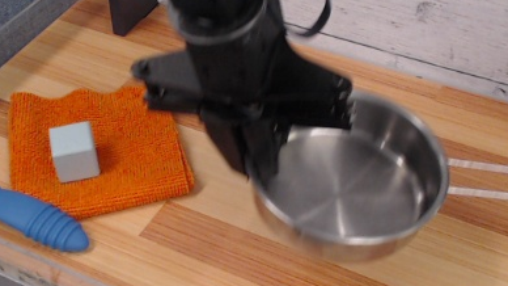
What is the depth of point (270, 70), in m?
0.36
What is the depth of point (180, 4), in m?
0.32
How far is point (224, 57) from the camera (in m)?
0.33
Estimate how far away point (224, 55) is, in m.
0.33
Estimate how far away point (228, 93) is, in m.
0.35
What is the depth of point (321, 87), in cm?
34.8
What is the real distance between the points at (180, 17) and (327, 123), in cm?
8.7
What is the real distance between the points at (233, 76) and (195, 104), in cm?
4.2
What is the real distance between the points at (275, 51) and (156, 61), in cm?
5.6
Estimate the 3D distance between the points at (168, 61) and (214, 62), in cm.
4.1
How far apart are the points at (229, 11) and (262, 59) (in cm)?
4.3
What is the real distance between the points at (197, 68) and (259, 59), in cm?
2.8
